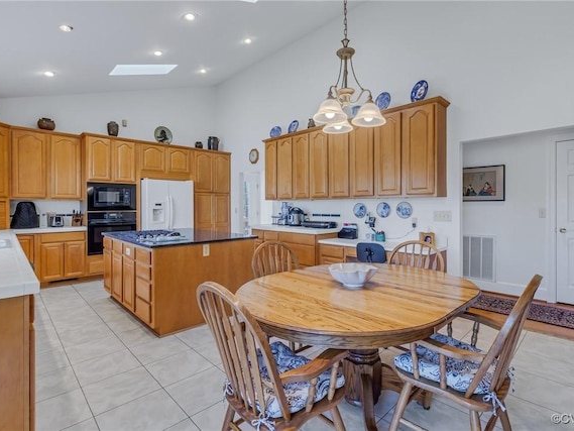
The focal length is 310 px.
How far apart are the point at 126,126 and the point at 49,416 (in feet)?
16.8

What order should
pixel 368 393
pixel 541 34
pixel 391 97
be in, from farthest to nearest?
pixel 391 97 → pixel 541 34 → pixel 368 393

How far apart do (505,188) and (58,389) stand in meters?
5.11

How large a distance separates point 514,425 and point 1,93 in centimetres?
672

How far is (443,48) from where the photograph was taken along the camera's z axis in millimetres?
3556

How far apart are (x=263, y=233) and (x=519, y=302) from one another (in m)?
4.09

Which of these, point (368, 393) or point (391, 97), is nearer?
point (368, 393)

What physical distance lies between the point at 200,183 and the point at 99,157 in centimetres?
180

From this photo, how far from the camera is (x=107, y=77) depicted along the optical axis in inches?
189

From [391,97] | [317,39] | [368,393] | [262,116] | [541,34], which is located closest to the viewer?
[368,393]

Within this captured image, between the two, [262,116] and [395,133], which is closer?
[395,133]

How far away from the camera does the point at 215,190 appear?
650 centimetres

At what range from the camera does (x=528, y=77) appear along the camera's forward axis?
300 cm

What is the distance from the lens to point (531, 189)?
391 centimetres

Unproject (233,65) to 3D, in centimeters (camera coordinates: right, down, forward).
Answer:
(-100, -282, 585)

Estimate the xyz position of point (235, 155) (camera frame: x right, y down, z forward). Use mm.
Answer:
(-1087, -1258, 6599)

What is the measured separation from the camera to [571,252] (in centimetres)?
360

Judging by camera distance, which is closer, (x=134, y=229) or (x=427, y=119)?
(x=427, y=119)

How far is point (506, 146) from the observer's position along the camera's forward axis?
4.06 meters

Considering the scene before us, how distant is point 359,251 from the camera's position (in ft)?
11.6

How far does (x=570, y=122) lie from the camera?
276 cm

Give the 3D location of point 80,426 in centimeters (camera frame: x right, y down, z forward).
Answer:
(-116, 118, 176)

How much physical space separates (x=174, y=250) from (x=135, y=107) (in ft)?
13.6
